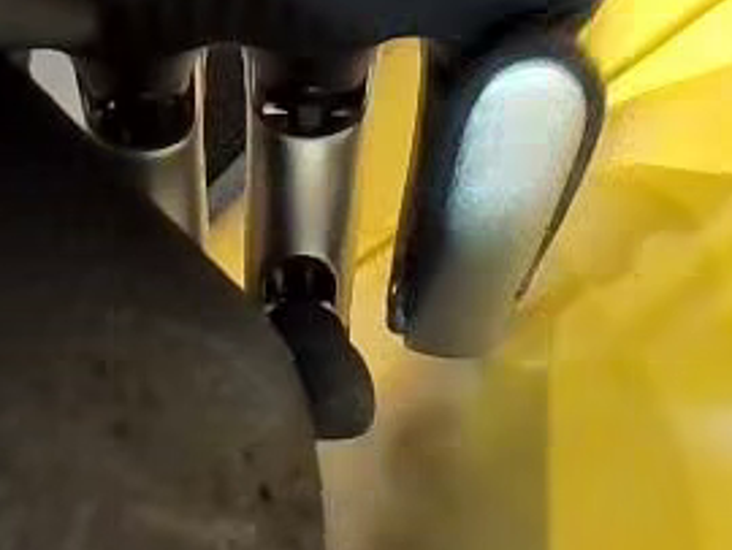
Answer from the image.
- What's the distance from my viewpoint to the surface at <554, 188>?
[a] 0.102 m [b] 0.055 m
- a
- Depth estimate for the surface at <307, 1>, please.
[a] 0.333 m [b] 0.080 m [c] 0.163 m
- b
- Find the distance between the surface at <145, 353> and the camera.
[a] 0.117 m [b] 0.068 m
- b
- Please compute the straight-line distance between the surface at <584, 163> and the surface at <554, 188>. Give it in m.
- 0.004 m
